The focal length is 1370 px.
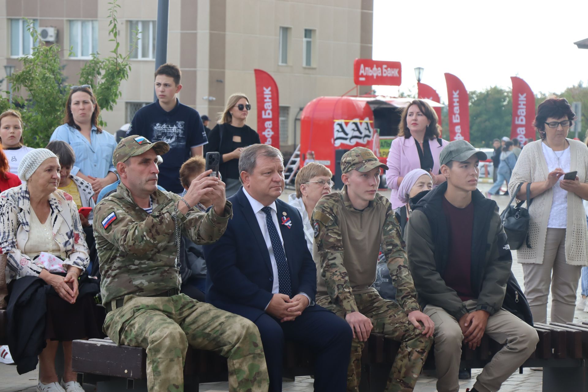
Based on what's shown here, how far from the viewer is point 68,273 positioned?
9.64 m

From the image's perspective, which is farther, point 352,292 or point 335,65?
point 335,65

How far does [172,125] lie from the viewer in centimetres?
1292

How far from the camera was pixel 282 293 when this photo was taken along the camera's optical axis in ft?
28.6

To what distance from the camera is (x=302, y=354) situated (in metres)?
8.54

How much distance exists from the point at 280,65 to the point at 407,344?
5837 cm

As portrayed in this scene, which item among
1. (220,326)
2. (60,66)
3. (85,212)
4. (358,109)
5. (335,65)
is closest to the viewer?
(220,326)

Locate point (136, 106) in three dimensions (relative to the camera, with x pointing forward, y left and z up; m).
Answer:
(64.38, 7.42, 4.24)

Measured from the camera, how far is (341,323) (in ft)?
27.4

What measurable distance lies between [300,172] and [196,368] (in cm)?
464

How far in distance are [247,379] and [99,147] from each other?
19.1 feet

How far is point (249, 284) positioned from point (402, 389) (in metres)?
1.19

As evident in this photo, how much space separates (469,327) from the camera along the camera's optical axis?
8.99 metres

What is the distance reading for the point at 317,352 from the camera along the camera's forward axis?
8388 mm

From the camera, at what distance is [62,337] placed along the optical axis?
9438 mm

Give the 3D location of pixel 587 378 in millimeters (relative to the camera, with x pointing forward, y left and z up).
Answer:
(9424, -2024, -1261)

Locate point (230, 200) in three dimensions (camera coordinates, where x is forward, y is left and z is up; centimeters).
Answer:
(889, 41, -3)

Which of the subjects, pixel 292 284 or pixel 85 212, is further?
pixel 85 212

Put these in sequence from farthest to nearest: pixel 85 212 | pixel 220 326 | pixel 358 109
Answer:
pixel 358 109
pixel 85 212
pixel 220 326

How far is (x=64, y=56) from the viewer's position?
64.9m

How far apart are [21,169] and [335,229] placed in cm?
234

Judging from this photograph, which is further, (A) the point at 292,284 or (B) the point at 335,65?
(B) the point at 335,65

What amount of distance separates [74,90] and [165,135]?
0.99 meters
